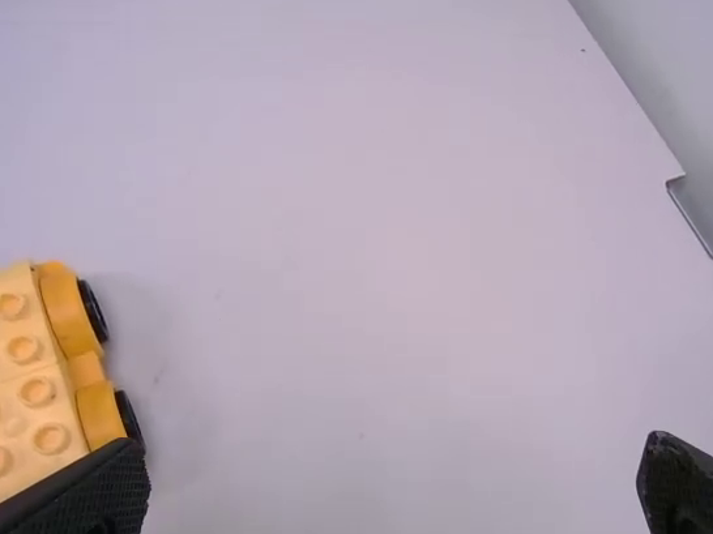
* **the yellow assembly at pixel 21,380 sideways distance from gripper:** 12.0 cm left
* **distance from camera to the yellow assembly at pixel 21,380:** 16.5 cm
